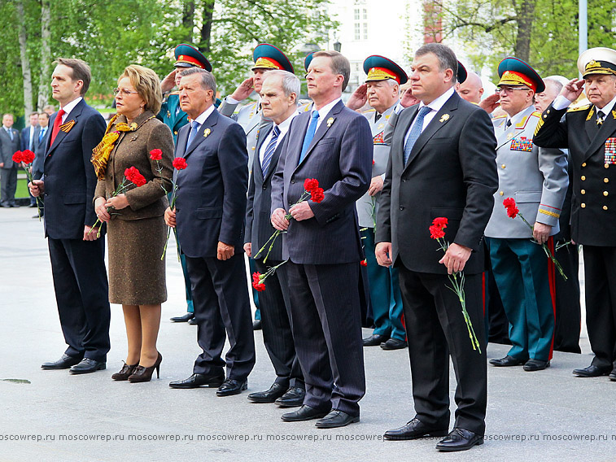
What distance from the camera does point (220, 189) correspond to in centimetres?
1136

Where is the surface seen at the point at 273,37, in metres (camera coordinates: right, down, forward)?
(-1.03, -5.72, 51.18)

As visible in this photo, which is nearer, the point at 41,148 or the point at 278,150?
the point at 278,150

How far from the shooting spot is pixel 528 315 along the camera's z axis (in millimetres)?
12931

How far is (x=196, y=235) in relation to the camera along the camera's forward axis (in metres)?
11.3

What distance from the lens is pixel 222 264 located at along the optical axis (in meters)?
11.4

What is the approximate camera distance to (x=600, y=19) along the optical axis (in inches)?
1489

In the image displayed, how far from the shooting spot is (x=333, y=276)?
986 cm

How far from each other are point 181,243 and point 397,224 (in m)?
2.59

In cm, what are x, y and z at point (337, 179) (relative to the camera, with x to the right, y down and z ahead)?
(17, -29, 986)

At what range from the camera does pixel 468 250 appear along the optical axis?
8.76 m

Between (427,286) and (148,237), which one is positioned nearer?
(427,286)

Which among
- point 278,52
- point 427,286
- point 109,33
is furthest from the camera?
point 109,33

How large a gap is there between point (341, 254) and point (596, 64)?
3025 millimetres

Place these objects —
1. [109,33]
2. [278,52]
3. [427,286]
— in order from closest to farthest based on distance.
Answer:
1. [427,286]
2. [278,52]
3. [109,33]

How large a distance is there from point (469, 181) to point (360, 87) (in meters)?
7.63

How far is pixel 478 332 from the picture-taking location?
29.8ft

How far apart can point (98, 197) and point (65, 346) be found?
8.57 feet

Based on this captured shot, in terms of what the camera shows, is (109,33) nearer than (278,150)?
No

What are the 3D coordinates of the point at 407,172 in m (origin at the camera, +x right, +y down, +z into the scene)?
(0.52, -0.31, 9.18)

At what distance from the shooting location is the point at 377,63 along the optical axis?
14.2 meters

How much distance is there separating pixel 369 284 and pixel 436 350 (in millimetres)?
5802

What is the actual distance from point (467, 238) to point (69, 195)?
185 inches
